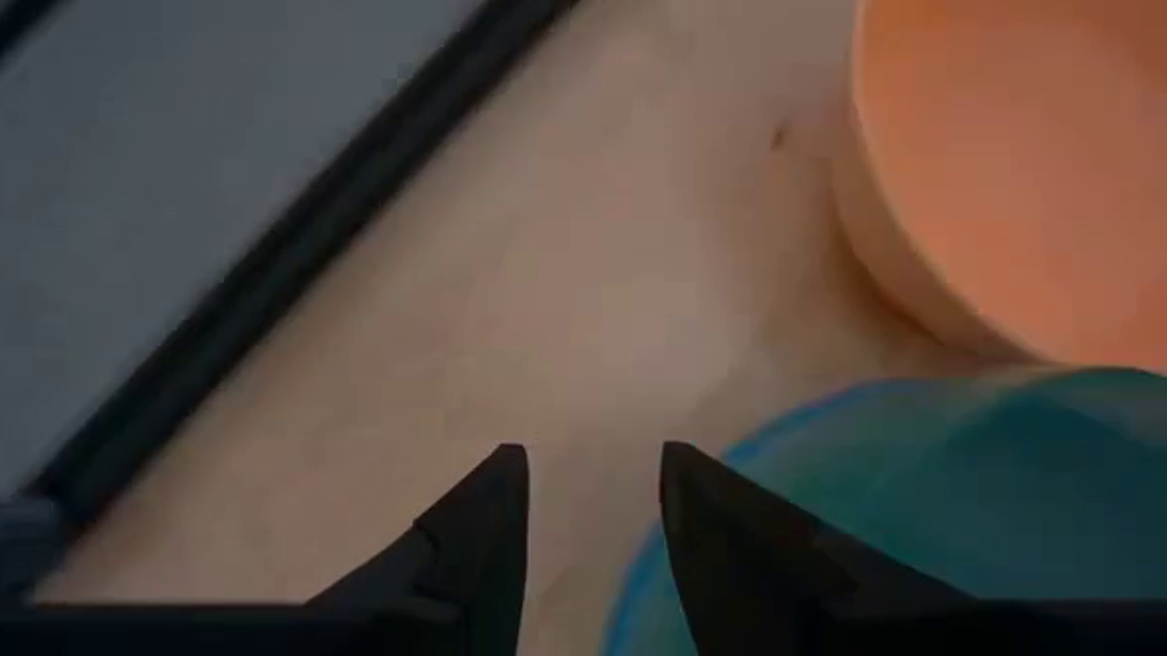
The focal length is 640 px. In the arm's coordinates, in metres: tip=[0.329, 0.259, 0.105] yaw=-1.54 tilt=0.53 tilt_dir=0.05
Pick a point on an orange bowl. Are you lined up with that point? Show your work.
Orange bowl: at (1002, 156)
Spot straight below the gripper: (579, 475)
Error right in the picture ≈ 0.150 m
Error up in the picture ≈ 0.108 m
Picture right, in the arm's axes = (cos(yaw), sin(yaw)) = (cos(-1.54), sin(-1.54)) = (0.031, -1.000)
Picture up, in the arm's axes = (-sin(yaw), cos(yaw)) = (1.000, 0.031)
Move = error right × picture right + error up × picture up = 0.150 × (0.031, -1.000) + 0.108 × (1.000, 0.031) = (0.113, -0.147) m
Goal = tip + move = (0.329, 0.259) + (0.113, -0.147) = (0.442, 0.112) m
Length of the move = √(0.113² + (-0.147)²) = 0.185 m
Lined up (within 0.02 m)? 0.185 ≥ 0.02, so no
